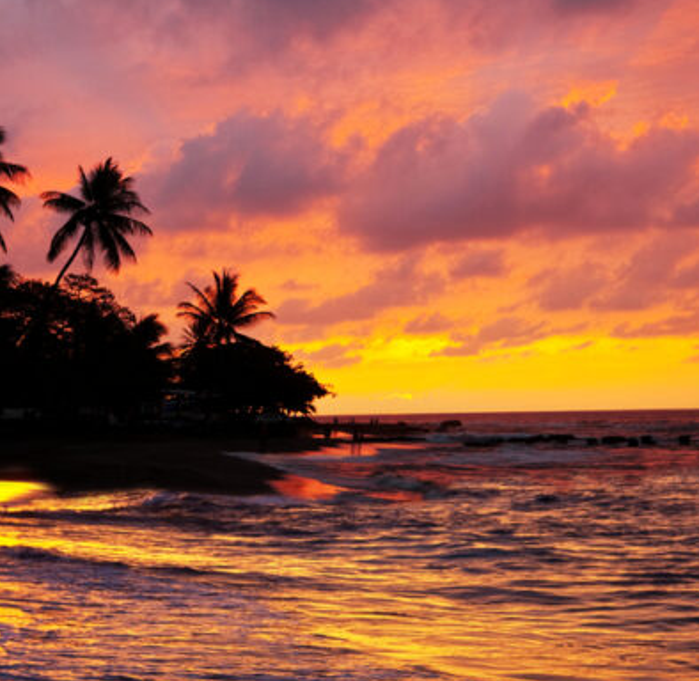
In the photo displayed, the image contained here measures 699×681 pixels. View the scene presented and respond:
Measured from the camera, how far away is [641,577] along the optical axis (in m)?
13.5

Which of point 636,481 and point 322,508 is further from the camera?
point 636,481

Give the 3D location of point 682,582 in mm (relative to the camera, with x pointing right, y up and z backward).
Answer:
(4200, -3079, -13048)

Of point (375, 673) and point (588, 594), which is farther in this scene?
point (588, 594)

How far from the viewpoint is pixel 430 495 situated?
31.2 m

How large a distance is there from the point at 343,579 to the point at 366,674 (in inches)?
231

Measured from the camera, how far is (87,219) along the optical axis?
54.8 meters

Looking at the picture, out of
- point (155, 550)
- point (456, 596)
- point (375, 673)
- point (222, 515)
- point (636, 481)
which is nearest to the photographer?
point (375, 673)

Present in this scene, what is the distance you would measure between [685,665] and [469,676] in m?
1.95

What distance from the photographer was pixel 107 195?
5481 centimetres

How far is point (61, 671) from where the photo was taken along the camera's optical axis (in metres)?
6.54

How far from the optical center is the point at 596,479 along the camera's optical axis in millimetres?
39140

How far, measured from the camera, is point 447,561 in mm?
15075

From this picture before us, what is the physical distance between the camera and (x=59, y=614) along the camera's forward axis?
8.88 meters

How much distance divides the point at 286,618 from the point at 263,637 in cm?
123

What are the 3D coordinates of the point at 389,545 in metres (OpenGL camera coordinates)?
(0.67, -3.55, -17.45)

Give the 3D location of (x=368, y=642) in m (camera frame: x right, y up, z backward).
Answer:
(0.15, -2.57, -8.55)

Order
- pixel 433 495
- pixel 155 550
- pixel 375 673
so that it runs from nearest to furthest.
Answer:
pixel 375 673
pixel 155 550
pixel 433 495

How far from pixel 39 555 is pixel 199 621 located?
5244 mm

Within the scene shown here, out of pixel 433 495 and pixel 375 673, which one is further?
pixel 433 495

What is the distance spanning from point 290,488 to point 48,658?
2526cm

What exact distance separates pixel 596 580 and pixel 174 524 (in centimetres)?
987

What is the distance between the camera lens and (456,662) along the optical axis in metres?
7.92
